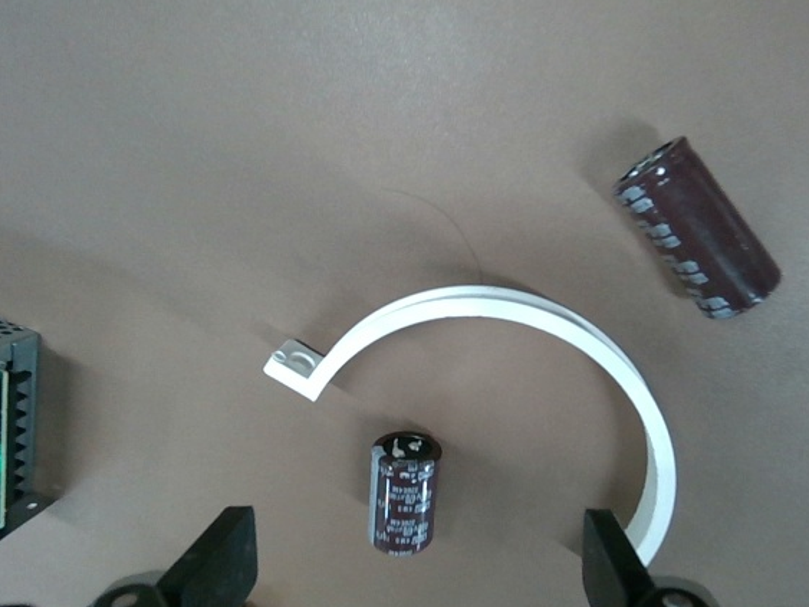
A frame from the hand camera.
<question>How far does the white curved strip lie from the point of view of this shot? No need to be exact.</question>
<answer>235 mm.</answer>
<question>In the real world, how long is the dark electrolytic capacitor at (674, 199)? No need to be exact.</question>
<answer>63 mm.</answer>
